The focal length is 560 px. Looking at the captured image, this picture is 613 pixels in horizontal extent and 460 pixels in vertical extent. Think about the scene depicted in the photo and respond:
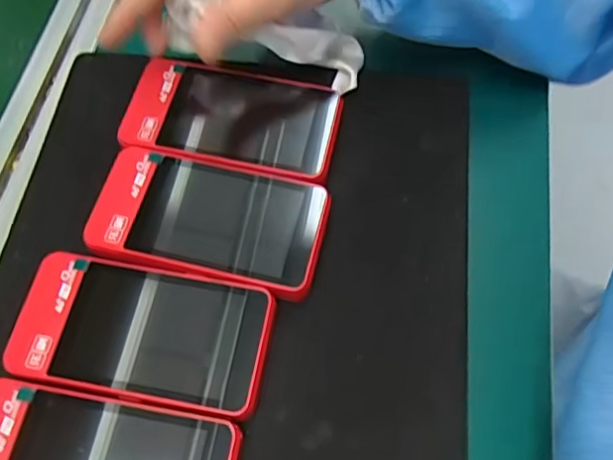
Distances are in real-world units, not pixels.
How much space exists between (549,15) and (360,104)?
11.3cm

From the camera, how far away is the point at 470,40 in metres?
0.319

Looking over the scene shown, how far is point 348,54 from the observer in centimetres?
35.5

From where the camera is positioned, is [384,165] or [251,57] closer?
[384,165]

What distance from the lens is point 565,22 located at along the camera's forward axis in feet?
1.027

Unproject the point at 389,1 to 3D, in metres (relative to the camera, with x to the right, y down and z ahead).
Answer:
(0.043, -0.119, 0.289)

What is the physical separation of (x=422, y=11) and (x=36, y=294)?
9.63 inches

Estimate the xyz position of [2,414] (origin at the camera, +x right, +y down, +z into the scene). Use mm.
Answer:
(-134, 82, 246)

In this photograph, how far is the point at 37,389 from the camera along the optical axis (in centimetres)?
25.0

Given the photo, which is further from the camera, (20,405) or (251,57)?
(251,57)

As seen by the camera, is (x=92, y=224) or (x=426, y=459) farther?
(x=92, y=224)

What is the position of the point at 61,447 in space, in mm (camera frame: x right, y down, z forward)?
(-106, 95, 242)

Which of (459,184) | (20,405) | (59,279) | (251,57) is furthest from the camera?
(251,57)

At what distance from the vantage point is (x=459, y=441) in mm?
255

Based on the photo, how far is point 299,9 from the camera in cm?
29.5

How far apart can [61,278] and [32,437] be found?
7.3 centimetres

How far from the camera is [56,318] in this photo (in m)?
0.264

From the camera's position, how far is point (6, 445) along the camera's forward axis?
0.241 metres

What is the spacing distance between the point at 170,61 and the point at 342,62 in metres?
0.102

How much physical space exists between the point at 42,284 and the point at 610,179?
0.446 m

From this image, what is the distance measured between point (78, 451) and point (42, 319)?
0.065m

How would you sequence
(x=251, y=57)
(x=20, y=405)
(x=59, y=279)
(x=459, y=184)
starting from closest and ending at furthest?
(x=20, y=405)
(x=59, y=279)
(x=459, y=184)
(x=251, y=57)

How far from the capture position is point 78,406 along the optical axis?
24.8 cm
